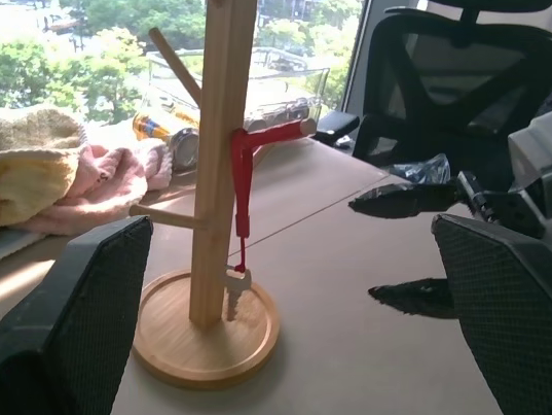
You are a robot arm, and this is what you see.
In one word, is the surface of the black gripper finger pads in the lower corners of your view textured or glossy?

Textured

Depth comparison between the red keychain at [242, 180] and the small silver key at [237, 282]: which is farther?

That would be the small silver key.

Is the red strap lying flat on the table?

No, it's hanging from a peg.

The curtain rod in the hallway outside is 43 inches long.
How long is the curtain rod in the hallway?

The curtain rod in the hallway is 43 inches long.

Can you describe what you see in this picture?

A wooden stand with pegs holds a red strap with a key on a table by a window, with towels, a clear container, a black office chair and another dark gripper nearby.

